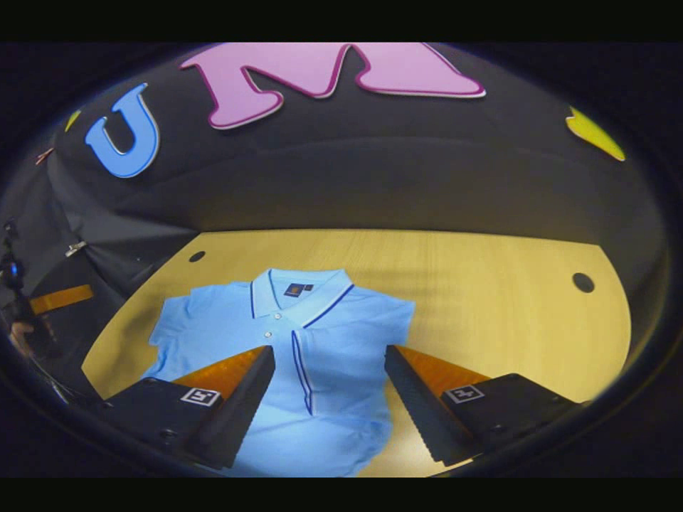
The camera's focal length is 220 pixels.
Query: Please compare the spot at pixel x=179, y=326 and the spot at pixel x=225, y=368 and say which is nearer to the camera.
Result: the spot at pixel x=225, y=368
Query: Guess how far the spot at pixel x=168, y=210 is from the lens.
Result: 0.424 metres
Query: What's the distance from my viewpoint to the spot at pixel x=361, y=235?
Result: 0.437 metres
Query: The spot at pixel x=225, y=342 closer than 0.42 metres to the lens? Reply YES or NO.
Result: YES
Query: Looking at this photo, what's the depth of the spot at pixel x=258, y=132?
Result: 0.238 metres
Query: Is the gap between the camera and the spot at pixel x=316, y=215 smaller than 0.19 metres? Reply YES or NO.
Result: NO
